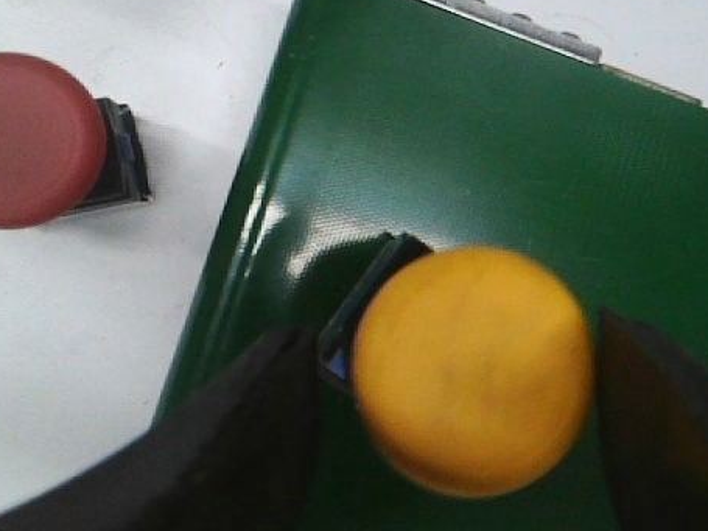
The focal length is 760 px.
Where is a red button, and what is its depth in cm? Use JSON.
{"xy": [31, 134], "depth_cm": 16.4}
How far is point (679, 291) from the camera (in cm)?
20.5
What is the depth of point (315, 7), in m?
0.187
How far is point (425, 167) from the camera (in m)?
0.190
